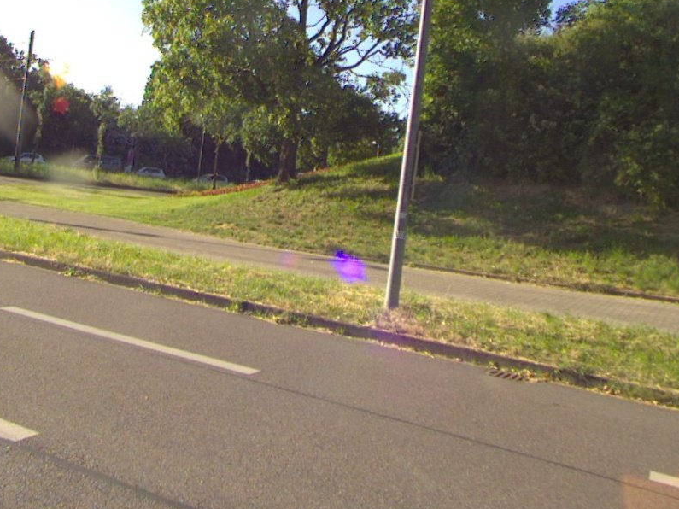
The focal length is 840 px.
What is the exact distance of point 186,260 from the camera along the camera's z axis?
1421cm

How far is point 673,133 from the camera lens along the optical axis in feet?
66.1

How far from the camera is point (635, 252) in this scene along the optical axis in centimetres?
1821

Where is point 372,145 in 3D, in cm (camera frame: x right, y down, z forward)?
(171, -576, 4728)

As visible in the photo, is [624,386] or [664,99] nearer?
[624,386]

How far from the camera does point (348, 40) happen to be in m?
27.1

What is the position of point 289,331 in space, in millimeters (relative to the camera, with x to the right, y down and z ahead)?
(-599, 867, 10011)

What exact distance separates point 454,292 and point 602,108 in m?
9.26

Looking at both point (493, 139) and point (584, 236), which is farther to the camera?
point (493, 139)

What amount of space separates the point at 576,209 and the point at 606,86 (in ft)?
11.6

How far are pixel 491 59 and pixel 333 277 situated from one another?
31.7 ft

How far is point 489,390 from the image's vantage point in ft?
27.7

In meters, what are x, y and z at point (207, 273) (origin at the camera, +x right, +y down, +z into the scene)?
(-1.94, 0.28, 12.33)

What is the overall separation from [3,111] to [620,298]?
67.9 m

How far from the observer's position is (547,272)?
1725cm

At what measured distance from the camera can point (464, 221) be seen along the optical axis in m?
20.5

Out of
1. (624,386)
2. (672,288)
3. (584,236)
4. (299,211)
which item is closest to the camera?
(624,386)

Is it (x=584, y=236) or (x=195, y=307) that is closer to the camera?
(x=195, y=307)

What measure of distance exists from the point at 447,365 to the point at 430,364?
25 centimetres

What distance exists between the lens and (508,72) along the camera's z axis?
22595 mm

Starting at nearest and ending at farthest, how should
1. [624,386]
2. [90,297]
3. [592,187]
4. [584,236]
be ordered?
[624,386] → [90,297] → [584,236] → [592,187]

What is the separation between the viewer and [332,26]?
2211 centimetres

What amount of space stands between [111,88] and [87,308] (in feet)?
149
